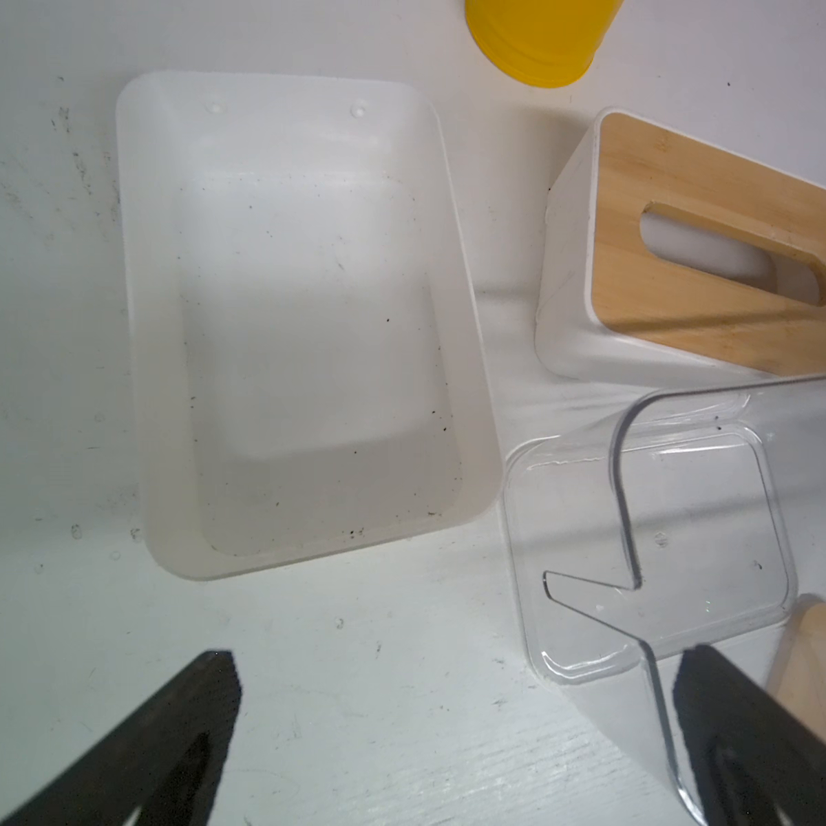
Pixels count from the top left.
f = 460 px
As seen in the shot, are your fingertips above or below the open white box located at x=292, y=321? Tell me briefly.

The fingertips appear below the open white box located at x=292, y=321 in the shot.

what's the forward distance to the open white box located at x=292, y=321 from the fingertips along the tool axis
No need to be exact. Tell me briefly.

Estimated 159 mm.

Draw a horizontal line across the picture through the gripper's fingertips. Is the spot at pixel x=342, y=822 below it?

Yes.

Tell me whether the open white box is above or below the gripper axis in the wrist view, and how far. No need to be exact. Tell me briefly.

About 20 mm up.

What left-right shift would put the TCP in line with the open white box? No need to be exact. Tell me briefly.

Probably 82 mm to the left.

